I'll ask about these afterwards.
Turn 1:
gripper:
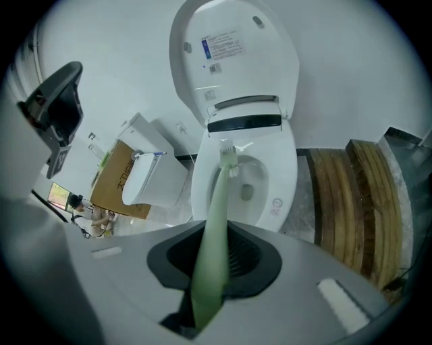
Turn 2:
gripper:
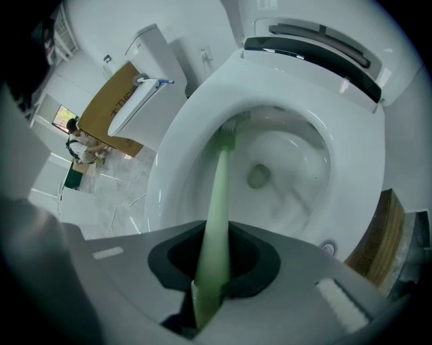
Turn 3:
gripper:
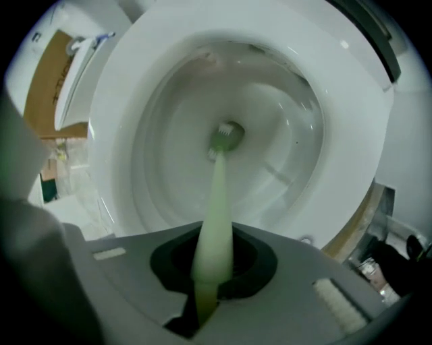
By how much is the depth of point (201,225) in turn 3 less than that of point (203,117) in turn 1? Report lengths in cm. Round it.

36 centimeters

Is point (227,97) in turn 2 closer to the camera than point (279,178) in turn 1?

yes

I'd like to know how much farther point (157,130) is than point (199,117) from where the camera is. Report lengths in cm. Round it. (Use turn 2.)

~40 centimeters

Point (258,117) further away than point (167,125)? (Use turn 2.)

no

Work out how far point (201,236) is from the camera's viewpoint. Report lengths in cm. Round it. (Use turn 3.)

~8 centimeters

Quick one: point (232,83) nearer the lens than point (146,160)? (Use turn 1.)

yes

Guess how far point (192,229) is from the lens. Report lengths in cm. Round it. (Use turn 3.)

~8 centimeters

